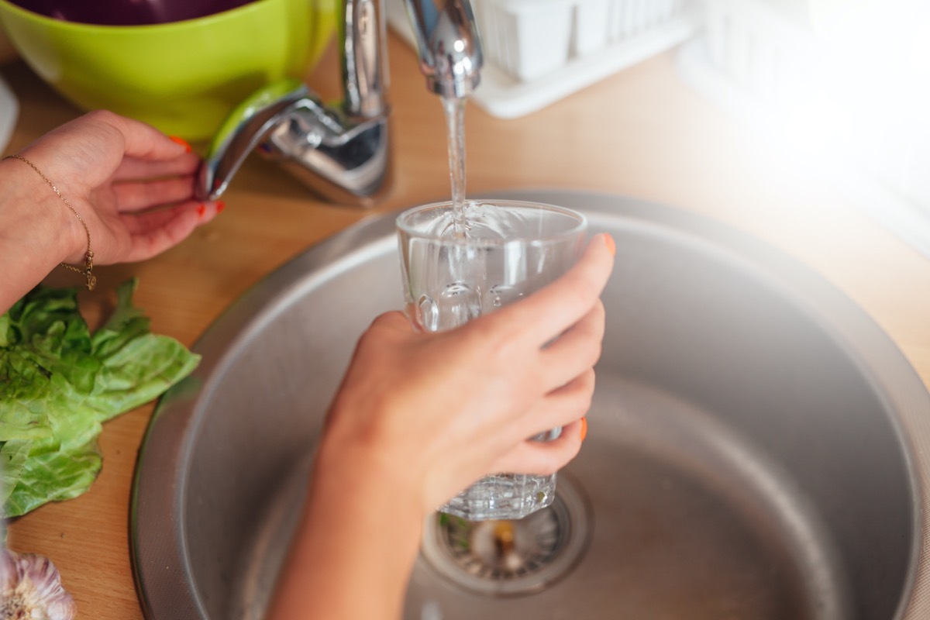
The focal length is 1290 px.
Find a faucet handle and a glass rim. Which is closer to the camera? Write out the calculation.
Faucet handle: pixel (301, 145), depth ~ 74.0 cm
Glass rim: pixel (494, 201), depth ~ 60.4 cm
Depths: 60.4 < 74.0
Closer to the camera: glass rim
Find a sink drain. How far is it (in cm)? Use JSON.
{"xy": [511, 546], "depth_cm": 75.4}
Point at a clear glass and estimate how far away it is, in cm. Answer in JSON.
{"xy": [480, 287], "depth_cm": 60.0}
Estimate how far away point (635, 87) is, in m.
0.85
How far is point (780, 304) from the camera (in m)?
0.70
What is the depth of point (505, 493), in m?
0.62
